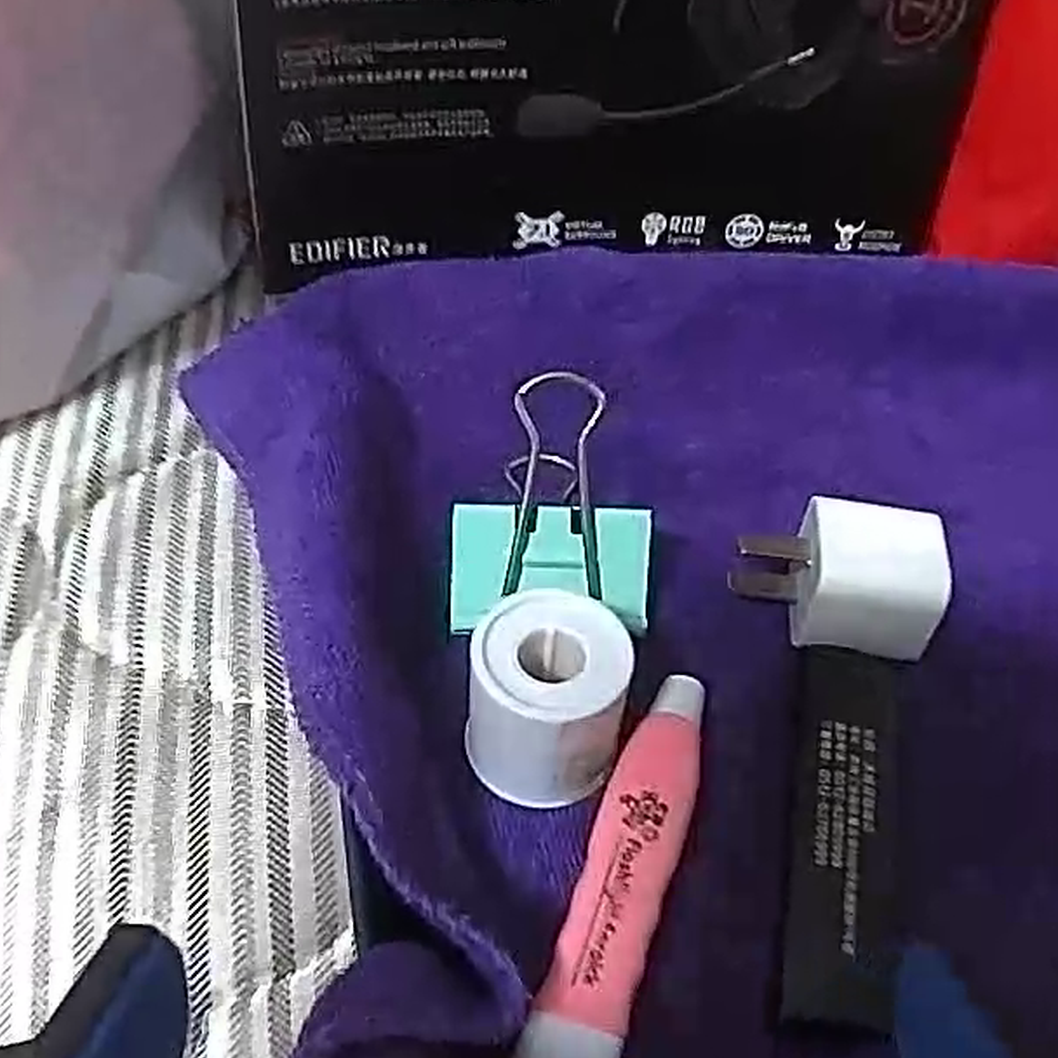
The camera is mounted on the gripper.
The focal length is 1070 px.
In a list sorted by increasing x-coordinate, would an object exactly at the image centre come before or after the white charger plug at 867,576?
A: after
B: before
-> B
If y grows downward from the top of the photo, does the black flat bar at 844,832 have a bigger y than the white charger plug at 867,576?
A: no
B: yes
-> B
For someone standing in front of the camera and facing it, is the purple towel at 997,423 to their right or left?
A: right
B: left
-> B
If the photo were rotated 90 degrees clockwise, which would be further right: the black flat bar at 844,832 or the white charger plug at 867,576?
A: the white charger plug
B: the black flat bar
-> A
Which would a vertical shutter slit moving right-to-left across the frame expose last, the white charger plug at 867,576 or the green binder clip at 557,528?
A: the green binder clip
B: the white charger plug
-> A
With the camera looking straight north, which compass direction, east or west, leads from the pink pen at 618,902 toward the black flat bar at 844,832?
A: west
B: east
-> B
